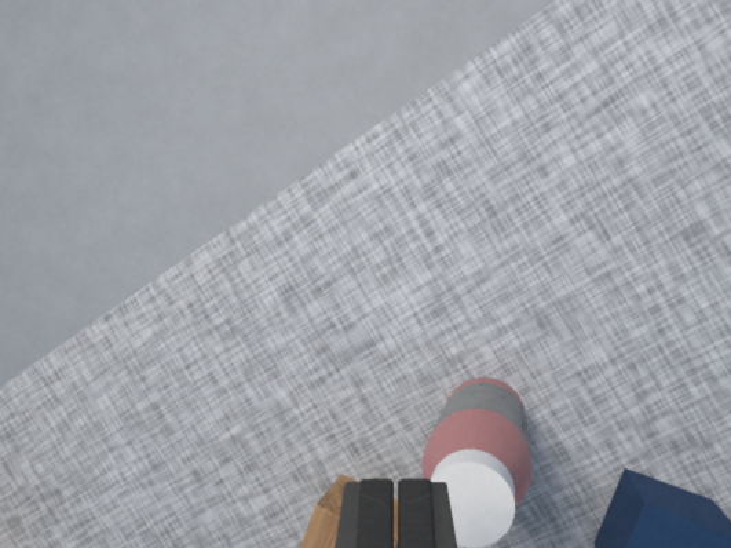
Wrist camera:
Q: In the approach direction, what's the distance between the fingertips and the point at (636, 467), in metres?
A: 0.114 meters
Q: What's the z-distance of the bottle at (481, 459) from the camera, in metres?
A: 0.190 meters
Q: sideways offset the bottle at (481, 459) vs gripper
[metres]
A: right by 0.029 meters
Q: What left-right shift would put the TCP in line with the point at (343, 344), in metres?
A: left by 0.028 meters
